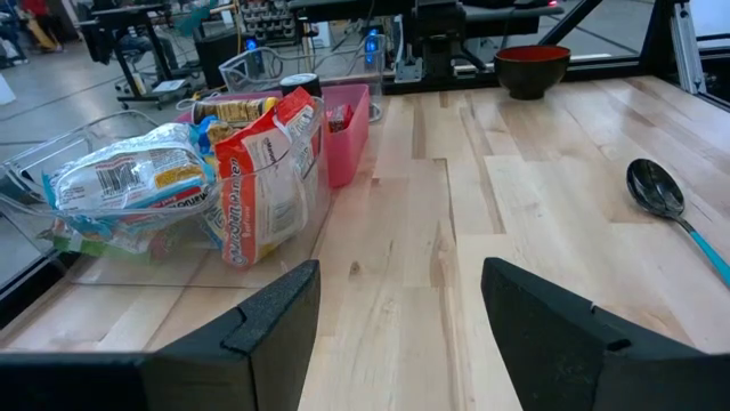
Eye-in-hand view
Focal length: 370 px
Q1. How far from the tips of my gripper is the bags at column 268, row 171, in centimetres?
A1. It's 17.8 centimeters.

